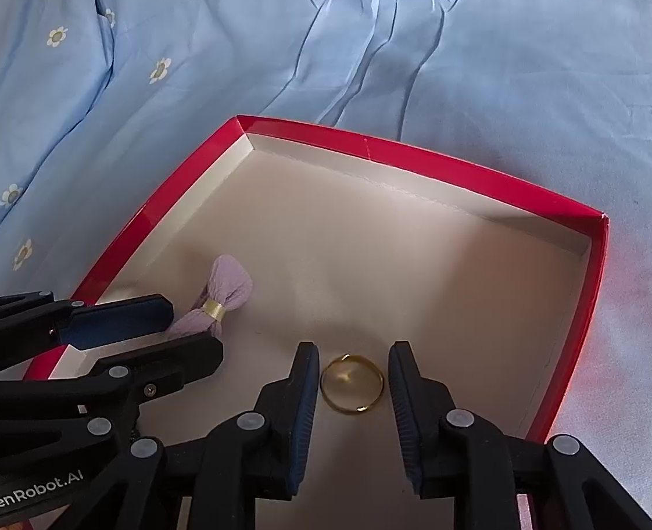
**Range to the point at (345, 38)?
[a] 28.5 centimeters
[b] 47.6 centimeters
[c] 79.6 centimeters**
a

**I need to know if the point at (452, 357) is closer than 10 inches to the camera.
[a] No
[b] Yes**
b

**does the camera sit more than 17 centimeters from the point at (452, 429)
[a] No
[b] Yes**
a

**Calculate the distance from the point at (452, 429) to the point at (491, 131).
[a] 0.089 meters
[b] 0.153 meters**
b

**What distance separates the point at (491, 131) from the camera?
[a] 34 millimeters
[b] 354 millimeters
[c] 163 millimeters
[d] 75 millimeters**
c

